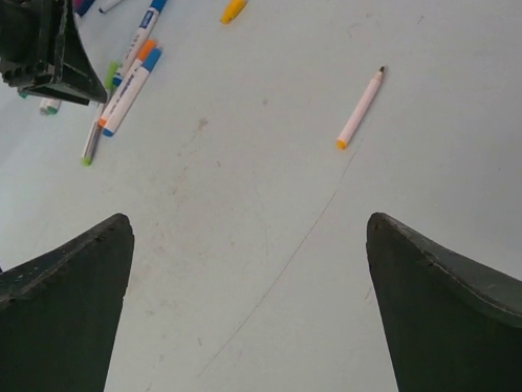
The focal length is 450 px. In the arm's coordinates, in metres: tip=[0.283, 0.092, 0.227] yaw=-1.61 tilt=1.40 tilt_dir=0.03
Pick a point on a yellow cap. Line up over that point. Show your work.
Yellow cap: pixel (238, 2)
Going straight down, the gripper lands at: (370, 327)
Gap right in the image ≈ -0.100 m
Gap up in the image ≈ 0.361 m
Image right, in the arm's axes = (cos(yaw), sin(yaw)) = (cos(-1.61), sin(-1.61)) = (-0.039, -0.999)
Image up, in the arm's axes = (-sin(yaw), cos(yaw)) = (0.999, -0.039)
Move = gap right × image right + gap up × image up = -0.100 × (-0.039, -0.999) + 0.361 × (0.999, -0.039) = (0.365, 0.086) m
New position = tip + move = (0.283, 0.092) + (0.365, 0.086) = (0.648, 0.178) m
Length of the move = √(0.365² + 0.086²) = 0.375 m
Lined up already (within 0.02 m)? 0.375 ≥ 0.02, so no
